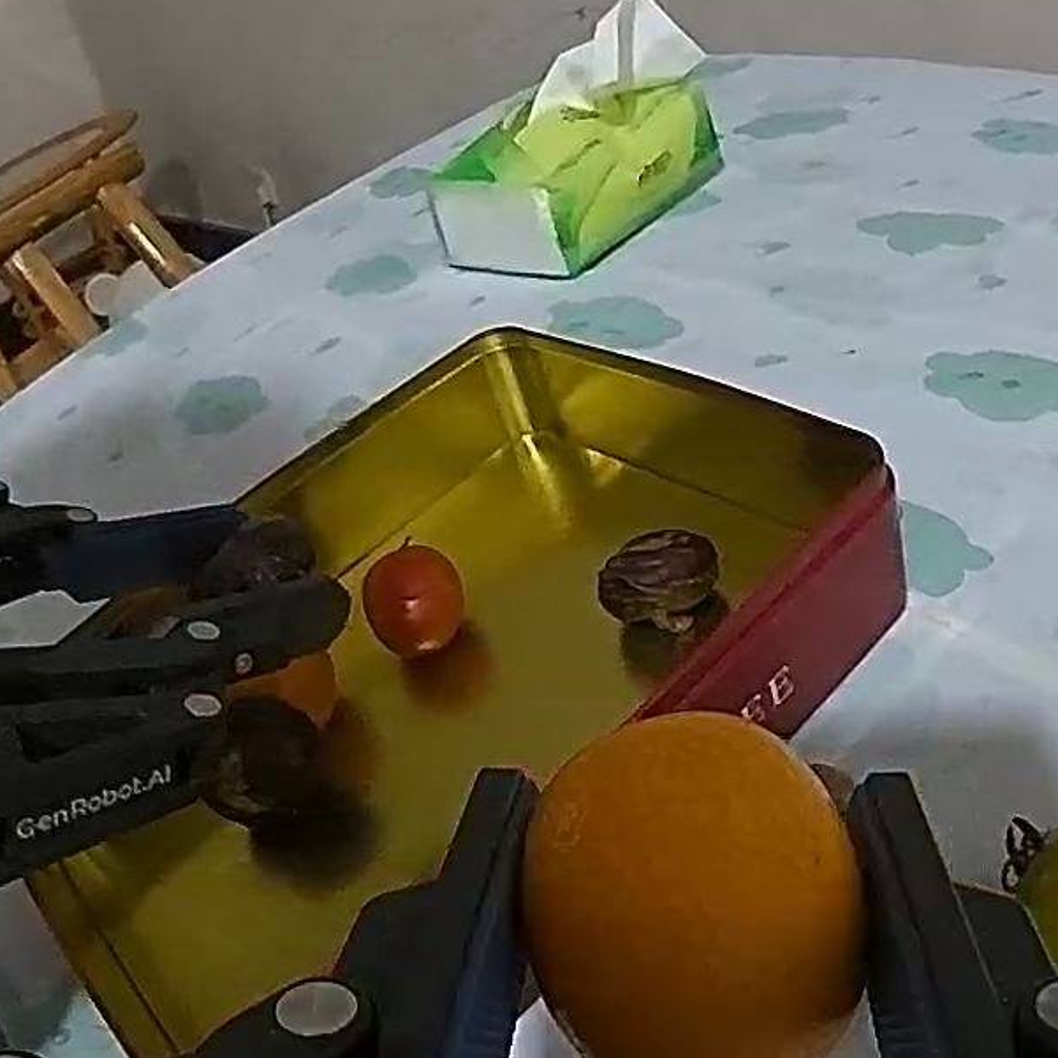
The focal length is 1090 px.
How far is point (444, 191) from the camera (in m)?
0.529
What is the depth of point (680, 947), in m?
0.093
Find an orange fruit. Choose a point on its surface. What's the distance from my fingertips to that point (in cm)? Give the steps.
Where the fingertips would meet: at (701, 824), depth: about 12.9 cm
Orange fruit: at (694, 898), depth: about 9.4 cm
Ahead = object depth - fingertip depth = 9.4 - 12.9 = -3.5 cm
Right of the fingertips: about -0.1 cm
Down from the fingertips: about -0.3 cm
Straight-line distance = sqrt(ahead^2 + right^2 + down^2) = sqrt((-3.5)^2 + (-0.1)^2 + (-0.3)^2) = 3.5 cm
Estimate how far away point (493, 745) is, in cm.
29.5
